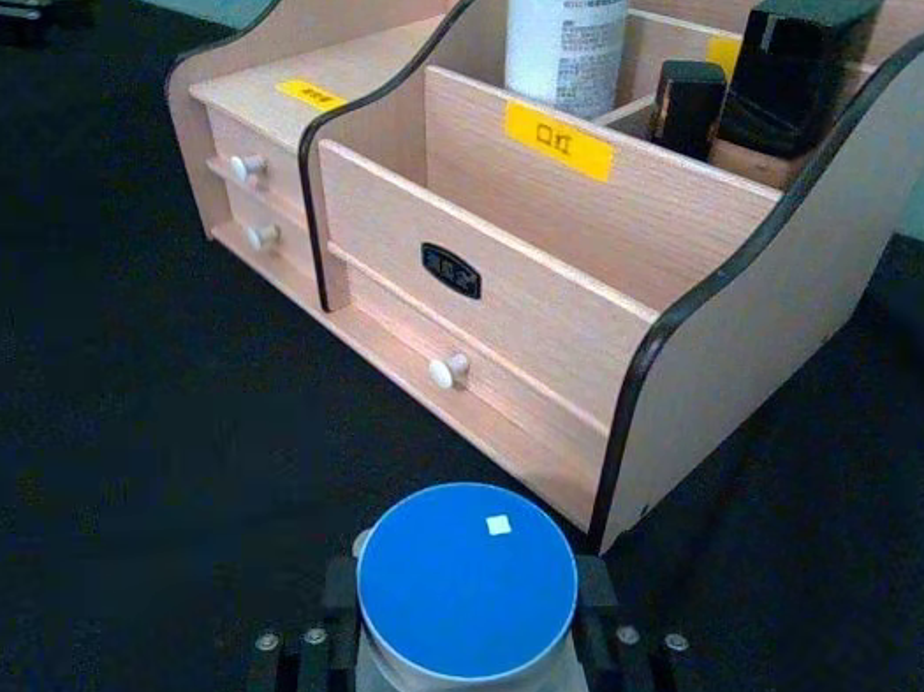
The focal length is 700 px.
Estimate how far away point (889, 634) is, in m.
0.209
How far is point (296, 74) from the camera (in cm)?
34.4
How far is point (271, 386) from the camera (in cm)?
30.0
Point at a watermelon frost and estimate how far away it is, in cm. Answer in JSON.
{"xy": [465, 578], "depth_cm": 14.1}
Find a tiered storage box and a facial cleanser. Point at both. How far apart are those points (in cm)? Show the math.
Tiered storage box: at (579, 242), depth ≈ 26.6 cm
Facial cleanser: at (569, 22), depth ≈ 24.1 cm
Gap across the image ≈ 7.3 cm
Depth gap = 26.6 - 24.1 = 2.5 cm
Total distance = √(gap across the image² + depth gap²) = √(7.3² + 2.5²) = 7.7 cm
